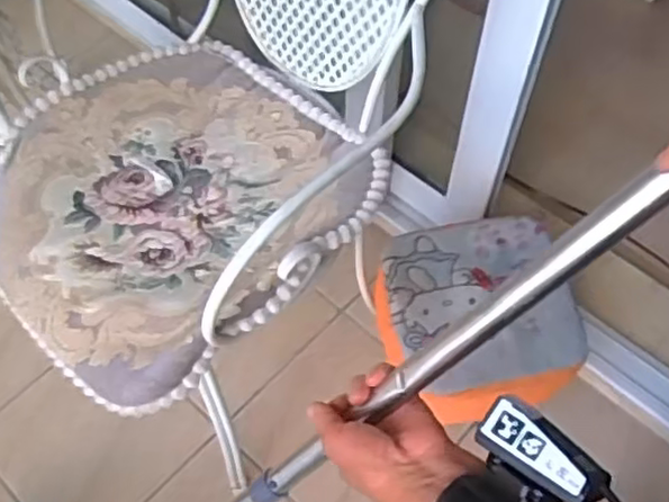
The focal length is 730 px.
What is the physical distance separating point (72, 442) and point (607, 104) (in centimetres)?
127.2

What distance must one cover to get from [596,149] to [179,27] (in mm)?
943

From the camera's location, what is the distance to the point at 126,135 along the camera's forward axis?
37.82 inches

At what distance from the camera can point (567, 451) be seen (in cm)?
40.4

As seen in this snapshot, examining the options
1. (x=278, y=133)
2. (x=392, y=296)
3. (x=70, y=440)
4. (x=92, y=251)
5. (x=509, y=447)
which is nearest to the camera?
(x=509, y=447)

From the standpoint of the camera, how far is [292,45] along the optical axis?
0.987m

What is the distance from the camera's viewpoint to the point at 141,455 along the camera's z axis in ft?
4.084

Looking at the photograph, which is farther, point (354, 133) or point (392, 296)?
point (392, 296)

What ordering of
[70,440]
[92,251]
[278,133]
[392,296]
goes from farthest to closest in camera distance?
[70,440]
[392,296]
[278,133]
[92,251]

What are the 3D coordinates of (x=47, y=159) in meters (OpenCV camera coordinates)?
(-0.367, -0.117, 0.926)

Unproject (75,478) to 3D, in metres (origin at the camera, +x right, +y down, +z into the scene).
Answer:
(-0.436, 0.384, 1.221)

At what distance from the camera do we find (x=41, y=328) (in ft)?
2.714

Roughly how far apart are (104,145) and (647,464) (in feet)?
3.259

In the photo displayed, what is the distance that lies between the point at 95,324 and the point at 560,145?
1.115m

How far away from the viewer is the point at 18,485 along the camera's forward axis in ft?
3.972

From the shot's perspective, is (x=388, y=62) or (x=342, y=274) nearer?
(x=388, y=62)

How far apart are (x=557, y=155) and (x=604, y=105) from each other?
0.164m

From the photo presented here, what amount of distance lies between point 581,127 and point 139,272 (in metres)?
1.098

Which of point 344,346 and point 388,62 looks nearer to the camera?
point 388,62

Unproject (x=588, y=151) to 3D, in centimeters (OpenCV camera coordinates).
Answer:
(53.3, -20.9, 156.4)

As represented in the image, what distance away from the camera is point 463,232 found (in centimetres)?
111.5

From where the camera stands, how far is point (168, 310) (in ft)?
2.646

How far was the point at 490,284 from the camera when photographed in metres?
1.064
